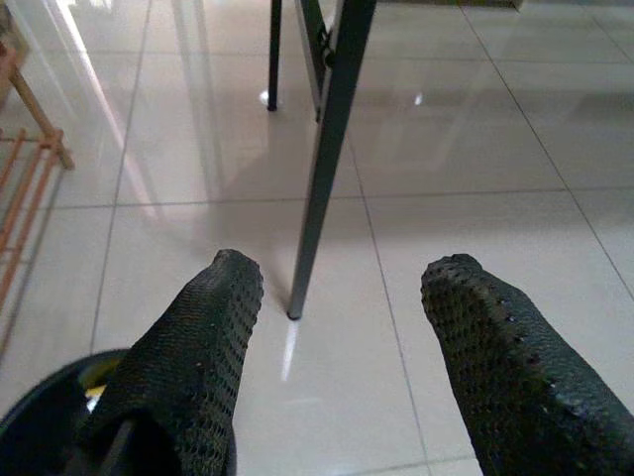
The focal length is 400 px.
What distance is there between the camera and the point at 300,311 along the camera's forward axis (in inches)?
29.19

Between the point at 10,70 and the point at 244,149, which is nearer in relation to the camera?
the point at 10,70

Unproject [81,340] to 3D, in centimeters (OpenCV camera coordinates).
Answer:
(-42.1, 19.7, 71.1)

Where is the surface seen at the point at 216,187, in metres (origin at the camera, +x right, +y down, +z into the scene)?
(-0.231, -0.101, 0.924)

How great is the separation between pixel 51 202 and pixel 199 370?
0.975 m

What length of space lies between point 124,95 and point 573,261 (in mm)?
1196

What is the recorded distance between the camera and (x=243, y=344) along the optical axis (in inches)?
3.39

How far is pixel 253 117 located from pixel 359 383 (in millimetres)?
719

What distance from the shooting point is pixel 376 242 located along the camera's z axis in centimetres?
88.3

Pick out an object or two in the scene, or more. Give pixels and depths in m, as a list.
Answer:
- black table leg (322, 159): 0.423 m

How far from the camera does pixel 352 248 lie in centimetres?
87.0

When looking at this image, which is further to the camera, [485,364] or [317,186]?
[317,186]

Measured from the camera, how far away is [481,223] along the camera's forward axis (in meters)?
0.935

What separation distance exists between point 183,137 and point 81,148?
237 millimetres

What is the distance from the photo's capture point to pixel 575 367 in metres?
0.060

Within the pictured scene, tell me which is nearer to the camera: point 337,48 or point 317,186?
point 337,48

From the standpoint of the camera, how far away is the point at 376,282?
0.830 metres

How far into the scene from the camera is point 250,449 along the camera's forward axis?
64.0 cm
